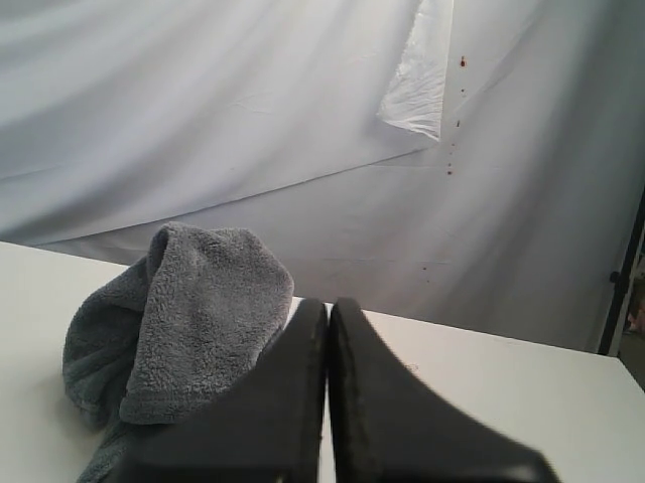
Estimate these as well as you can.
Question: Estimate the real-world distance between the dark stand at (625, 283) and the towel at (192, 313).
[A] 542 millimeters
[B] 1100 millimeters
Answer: [B]

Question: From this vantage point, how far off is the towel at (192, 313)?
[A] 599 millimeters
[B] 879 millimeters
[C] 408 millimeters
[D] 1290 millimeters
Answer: [C]

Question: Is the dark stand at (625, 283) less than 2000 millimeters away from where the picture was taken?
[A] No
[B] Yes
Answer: [B]

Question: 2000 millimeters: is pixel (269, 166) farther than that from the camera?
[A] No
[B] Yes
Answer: [A]

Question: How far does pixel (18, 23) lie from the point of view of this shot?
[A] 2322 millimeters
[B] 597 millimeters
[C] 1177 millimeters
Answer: [C]

